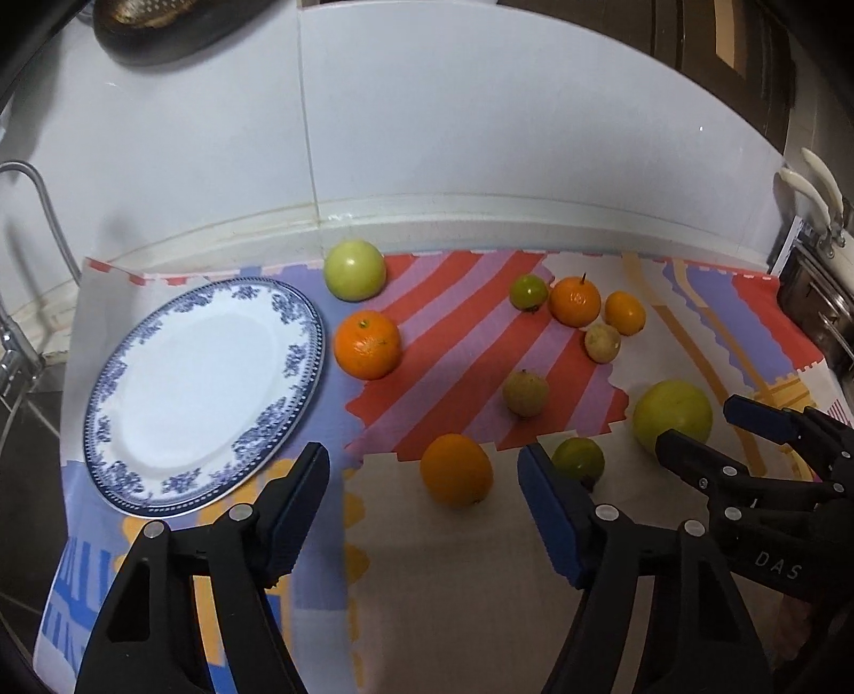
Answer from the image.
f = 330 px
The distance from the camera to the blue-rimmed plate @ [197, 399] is 18.3cm.
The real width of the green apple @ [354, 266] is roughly 4.8cm.
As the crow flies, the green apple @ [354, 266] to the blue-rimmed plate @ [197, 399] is 14.7cm.
